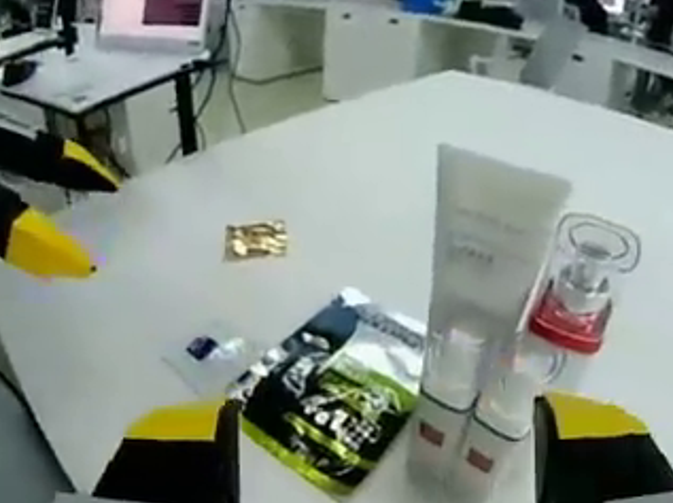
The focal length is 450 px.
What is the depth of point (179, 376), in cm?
29.1
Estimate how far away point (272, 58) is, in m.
3.65
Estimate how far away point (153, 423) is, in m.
0.08
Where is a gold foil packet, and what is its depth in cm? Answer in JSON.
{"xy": [251, 238], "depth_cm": 45.6}
